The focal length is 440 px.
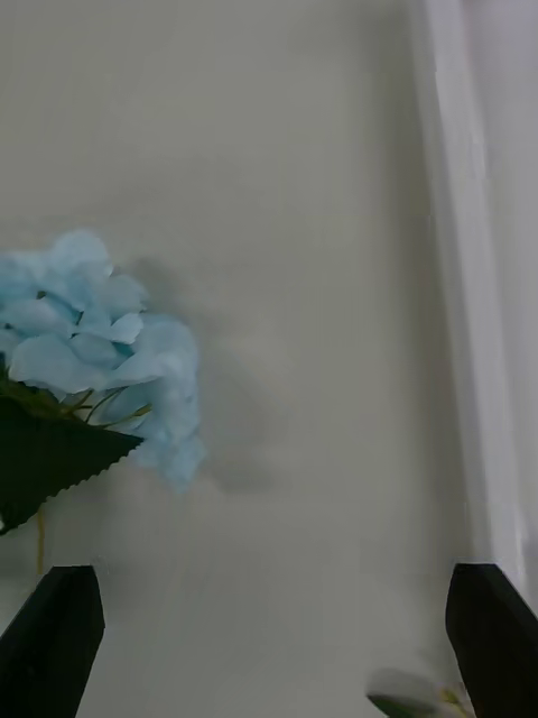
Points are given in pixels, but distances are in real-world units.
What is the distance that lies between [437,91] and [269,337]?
13.0cm

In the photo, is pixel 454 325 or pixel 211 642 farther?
pixel 211 642

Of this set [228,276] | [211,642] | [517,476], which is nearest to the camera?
[517,476]

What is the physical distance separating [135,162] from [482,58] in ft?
0.571

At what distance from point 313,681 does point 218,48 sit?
0.354 metres

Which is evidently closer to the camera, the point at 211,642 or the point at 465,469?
the point at 465,469

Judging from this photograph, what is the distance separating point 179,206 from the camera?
0.239 meters

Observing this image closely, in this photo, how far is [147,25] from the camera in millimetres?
230

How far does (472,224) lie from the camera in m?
0.166

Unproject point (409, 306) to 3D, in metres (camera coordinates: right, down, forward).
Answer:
(0.071, -0.026, 0.215)

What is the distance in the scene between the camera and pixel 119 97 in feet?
0.786

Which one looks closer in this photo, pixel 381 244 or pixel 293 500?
pixel 381 244

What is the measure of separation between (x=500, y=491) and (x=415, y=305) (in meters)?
0.091

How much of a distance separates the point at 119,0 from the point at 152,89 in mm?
50

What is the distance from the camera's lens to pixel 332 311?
22.5cm

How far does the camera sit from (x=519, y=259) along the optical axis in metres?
0.188

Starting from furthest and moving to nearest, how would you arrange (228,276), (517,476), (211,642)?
(211,642), (228,276), (517,476)

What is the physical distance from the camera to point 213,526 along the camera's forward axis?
26.0cm

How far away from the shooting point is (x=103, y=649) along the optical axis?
0.296m

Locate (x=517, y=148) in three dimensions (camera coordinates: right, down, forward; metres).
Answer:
(0.107, -0.089, 0.183)

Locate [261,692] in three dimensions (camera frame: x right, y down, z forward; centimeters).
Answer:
(-0.1, 20.4, 26.7)

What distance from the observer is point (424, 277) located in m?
0.212

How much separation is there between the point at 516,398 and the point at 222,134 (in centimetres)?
19.3
